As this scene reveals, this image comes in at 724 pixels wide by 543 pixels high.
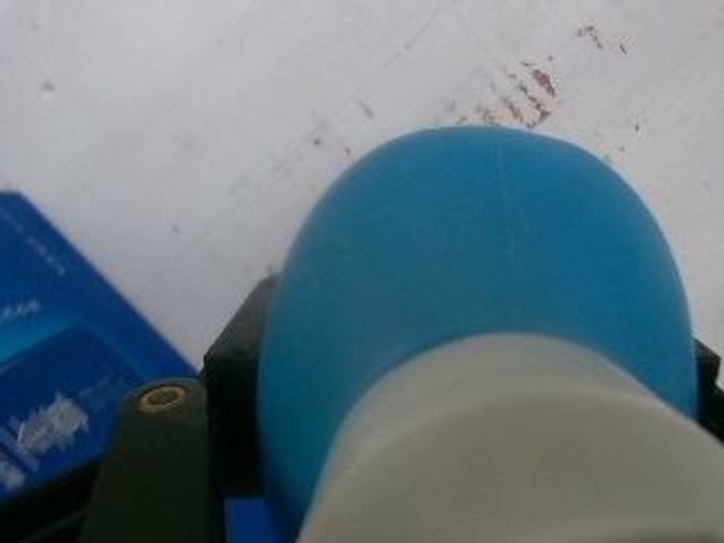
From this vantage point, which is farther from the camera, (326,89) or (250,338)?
(326,89)

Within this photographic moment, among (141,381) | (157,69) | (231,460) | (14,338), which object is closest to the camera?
(231,460)

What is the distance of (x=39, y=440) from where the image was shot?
0.604 ft

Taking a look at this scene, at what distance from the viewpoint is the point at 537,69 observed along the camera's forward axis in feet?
0.839

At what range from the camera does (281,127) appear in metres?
0.270

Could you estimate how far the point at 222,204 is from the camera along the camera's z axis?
27.8 centimetres

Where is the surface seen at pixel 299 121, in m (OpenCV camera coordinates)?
(-0.033, -0.082, 0.269)

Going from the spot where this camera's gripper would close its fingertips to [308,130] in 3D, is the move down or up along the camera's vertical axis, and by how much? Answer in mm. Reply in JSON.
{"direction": "up", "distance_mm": 85}

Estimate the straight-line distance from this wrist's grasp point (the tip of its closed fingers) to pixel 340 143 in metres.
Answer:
0.176

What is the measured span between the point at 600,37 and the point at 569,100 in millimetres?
36

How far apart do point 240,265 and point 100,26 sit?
148 millimetres

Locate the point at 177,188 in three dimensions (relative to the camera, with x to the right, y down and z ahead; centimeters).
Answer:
(-10.2, -4.6, 27.9)

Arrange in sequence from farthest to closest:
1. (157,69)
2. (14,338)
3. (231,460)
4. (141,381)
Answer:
(157,69), (141,381), (14,338), (231,460)

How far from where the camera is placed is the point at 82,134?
279 millimetres

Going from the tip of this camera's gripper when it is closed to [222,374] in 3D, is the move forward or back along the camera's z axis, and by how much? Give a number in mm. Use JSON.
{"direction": "back", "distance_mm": 22}

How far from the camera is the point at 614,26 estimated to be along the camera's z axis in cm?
25.0

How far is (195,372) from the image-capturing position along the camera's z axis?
11.50 inches

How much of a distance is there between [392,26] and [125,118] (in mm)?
154

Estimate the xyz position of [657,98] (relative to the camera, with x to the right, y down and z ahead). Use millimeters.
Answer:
(158, -93, 254)

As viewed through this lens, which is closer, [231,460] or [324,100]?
[231,460]

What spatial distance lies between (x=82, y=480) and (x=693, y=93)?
0.309 meters

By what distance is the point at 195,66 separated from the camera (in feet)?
0.882

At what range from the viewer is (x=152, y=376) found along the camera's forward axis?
0.845 feet

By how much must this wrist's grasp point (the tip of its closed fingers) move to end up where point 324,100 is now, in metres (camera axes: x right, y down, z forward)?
(-0.036, -0.100, 0.153)

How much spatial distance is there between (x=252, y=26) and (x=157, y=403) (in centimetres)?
23.8

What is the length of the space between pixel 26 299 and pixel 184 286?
7.6 cm
